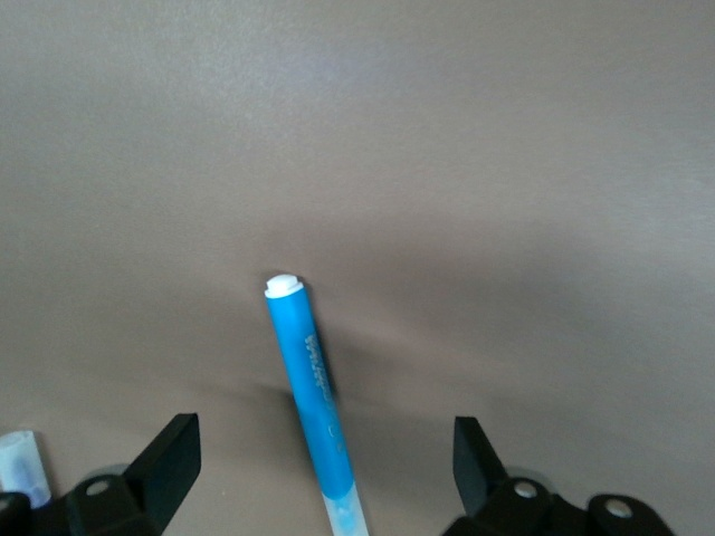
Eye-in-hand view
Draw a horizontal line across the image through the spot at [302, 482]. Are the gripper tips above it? yes
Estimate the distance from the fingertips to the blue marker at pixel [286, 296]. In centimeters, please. 5.3 centimeters
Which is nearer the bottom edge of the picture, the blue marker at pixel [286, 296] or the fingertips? the fingertips
